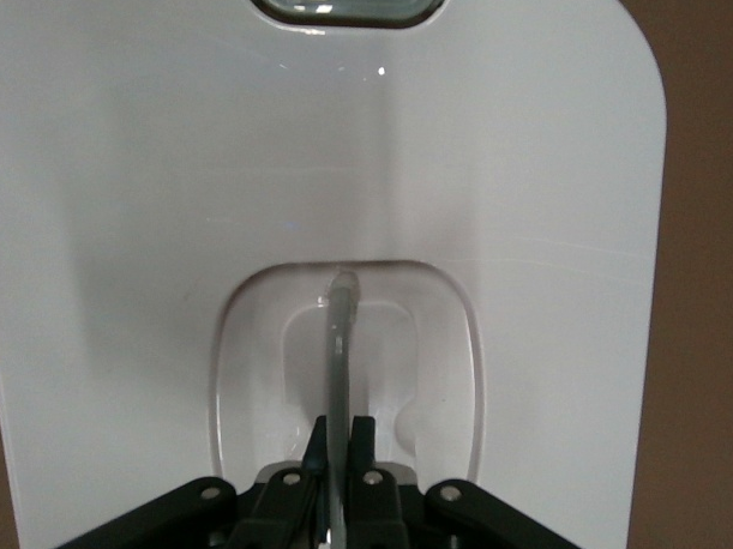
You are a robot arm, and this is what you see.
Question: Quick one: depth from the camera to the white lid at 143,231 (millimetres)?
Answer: 171

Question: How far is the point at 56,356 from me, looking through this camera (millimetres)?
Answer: 175

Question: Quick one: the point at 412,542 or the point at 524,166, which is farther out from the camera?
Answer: point at 524,166

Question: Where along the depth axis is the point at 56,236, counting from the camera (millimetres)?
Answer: 168

